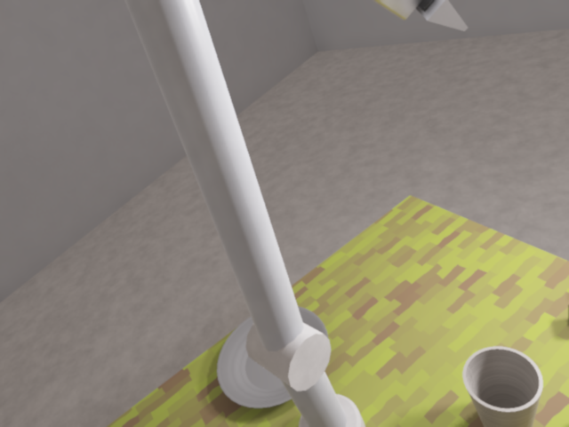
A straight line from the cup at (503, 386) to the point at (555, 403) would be 0.06 metres long.
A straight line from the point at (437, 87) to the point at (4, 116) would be 2.22 metres long.
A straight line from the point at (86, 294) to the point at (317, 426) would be 1.86 metres long.
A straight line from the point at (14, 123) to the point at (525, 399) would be 2.41 metres long.
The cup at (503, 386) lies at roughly 0.50 metres from the camera.
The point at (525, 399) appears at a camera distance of 0.48 metres.
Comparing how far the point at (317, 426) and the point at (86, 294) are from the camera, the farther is the point at (86, 294).
